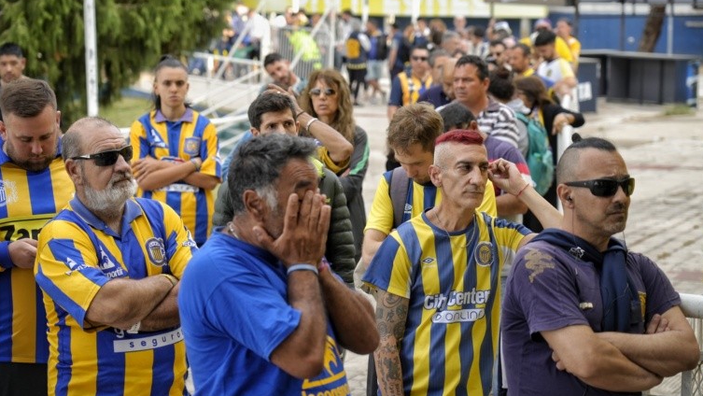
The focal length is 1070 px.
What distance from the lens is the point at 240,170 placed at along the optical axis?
315 centimetres

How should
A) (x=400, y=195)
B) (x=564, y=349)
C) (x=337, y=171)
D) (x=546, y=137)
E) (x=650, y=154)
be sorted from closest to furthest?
(x=564, y=349) → (x=400, y=195) → (x=337, y=171) → (x=546, y=137) → (x=650, y=154)

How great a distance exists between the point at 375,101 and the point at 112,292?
2455 centimetres

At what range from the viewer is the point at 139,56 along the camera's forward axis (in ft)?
43.8

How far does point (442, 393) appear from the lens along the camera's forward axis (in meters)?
4.46

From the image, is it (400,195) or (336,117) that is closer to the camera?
(400,195)

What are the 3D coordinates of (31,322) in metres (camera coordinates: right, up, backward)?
(-1.40, -0.55, -4.69)

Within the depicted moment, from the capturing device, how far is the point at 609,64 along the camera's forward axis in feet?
95.4

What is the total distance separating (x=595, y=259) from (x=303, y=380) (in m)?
1.24

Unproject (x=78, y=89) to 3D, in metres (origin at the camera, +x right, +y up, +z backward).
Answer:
(-3.37, 1.35, -13.22)

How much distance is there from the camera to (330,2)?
155 feet

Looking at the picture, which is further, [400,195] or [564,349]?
[400,195]

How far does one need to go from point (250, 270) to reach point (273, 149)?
1.17 feet

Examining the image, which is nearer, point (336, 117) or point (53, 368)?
point (53, 368)

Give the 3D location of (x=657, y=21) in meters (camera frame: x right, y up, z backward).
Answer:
(9.75, 5.63, -34.17)

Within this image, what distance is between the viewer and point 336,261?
5223 millimetres

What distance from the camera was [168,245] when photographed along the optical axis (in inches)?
173

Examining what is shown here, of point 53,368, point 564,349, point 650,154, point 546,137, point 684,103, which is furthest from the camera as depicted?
point 684,103

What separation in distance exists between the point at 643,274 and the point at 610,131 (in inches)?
758

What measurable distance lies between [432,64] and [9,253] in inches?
324

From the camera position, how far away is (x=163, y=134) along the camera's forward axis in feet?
24.6

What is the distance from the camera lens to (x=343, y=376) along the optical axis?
131 inches

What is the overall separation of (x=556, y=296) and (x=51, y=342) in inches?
80.7
